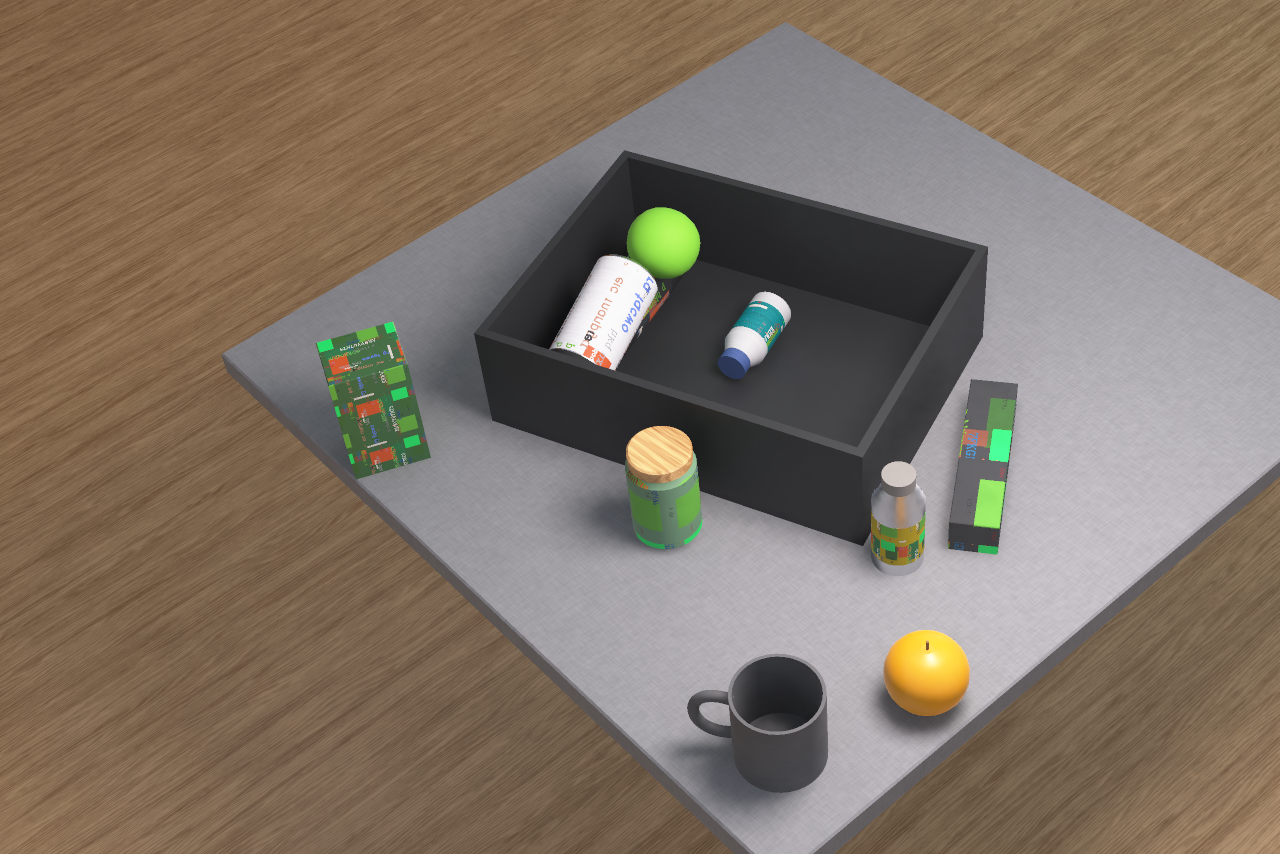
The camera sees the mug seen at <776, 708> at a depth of 1.6 metres.
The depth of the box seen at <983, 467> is 1.7 metres.
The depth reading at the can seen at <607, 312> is 1.8 metres.
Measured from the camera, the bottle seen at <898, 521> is 1.6 metres away.
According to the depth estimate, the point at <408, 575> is 2.5 metres from the camera.
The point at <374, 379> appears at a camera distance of 1.7 metres.
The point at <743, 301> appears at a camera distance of 1.9 metres.
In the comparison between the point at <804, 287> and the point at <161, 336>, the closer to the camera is the point at <804, 287>.
